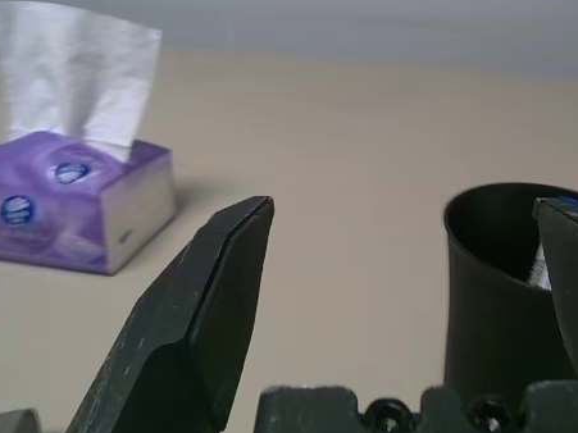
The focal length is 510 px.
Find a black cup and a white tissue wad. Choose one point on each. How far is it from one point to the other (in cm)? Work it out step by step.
Black cup: at (504, 341), depth ≈ 17.0 cm
White tissue wad: at (77, 65), depth ≈ 35.4 cm
Gap in the image plane ≈ 27.9 cm
Depth gap = 35.4 − 17.0 = 18.4 cm
Straight-line distance = √(gap in the image plane² + depth gap²) = √(27.9² + 18.4²) = 33.4 cm
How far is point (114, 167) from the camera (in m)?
0.347
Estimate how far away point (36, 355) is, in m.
0.271
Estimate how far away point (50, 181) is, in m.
0.327
